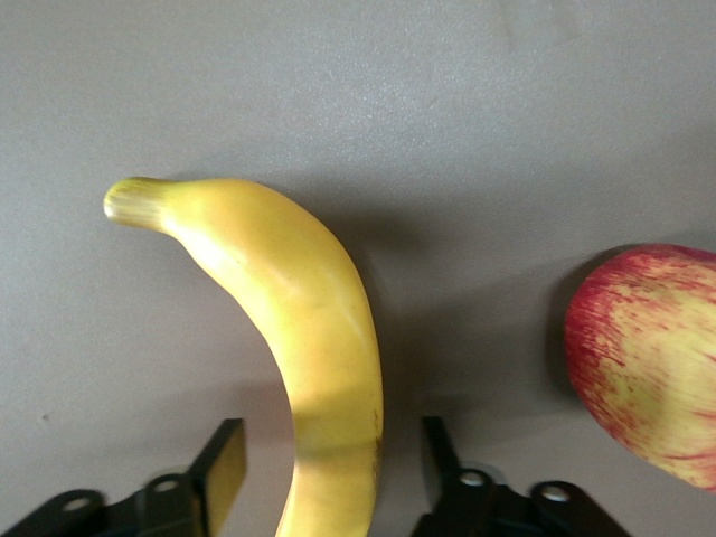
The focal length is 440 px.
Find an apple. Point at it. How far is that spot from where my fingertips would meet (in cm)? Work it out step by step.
Where the fingertips would meet: pixel (334, 437), depth ≈ 16.4 cm
Apple: pixel (656, 358), depth ≈ 11.3 cm
Ahead = object depth − fingertip depth = 11.3 − 16.4 = -5.1 cm
Right of the fingertips ≈ 8.8 cm
Down from the fingertips ≈ -4.0 cm
Distance = √(ahead² + right² + down²) = √((-5.1)² + 8.8² + (-4.0)²) = 10.9 cm
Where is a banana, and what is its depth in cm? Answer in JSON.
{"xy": [303, 301], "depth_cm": 13.4}
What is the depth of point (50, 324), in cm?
17.5
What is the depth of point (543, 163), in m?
0.152
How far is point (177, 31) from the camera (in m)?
0.146
